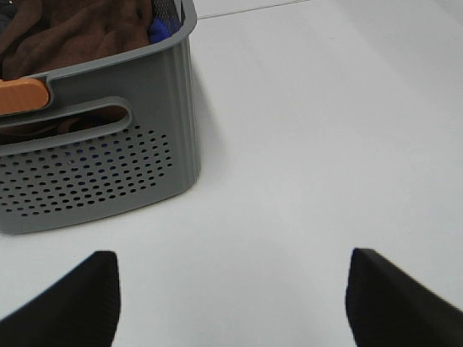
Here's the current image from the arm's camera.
Determine if the end effector, advanced 0.78 m along its pointing direction, would still be short of the towel @ (73, 33). Write 1 for yes and 0 for no.
0

Left/right offset of the towel @ (73, 33) with respect to the end effector? Measure in meters. Positive means right.
-0.176

Teleop check: in the wrist view, should I jog up or down to line up with the towel @ (73, 33), and how far? Measure in meters. Positive means up.
0.048

